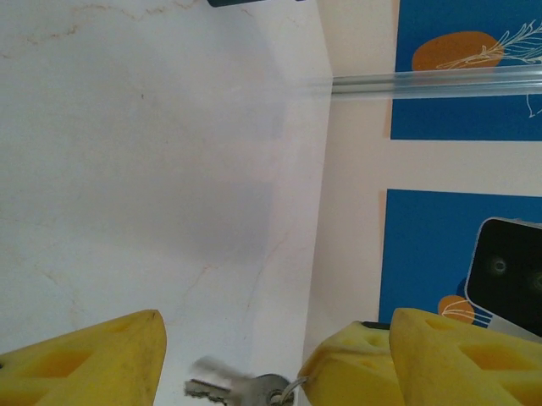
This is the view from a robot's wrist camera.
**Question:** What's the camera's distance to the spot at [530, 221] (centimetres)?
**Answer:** 60.5 cm

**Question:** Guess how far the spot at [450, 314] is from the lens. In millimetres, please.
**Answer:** 603 mm

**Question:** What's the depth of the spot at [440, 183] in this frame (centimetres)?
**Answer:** 66.5 cm

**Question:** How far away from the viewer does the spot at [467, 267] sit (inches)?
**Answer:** 24.2 in

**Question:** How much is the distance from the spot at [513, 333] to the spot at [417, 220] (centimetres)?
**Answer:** 56.4 cm

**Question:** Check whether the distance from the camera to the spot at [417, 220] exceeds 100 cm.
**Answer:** no

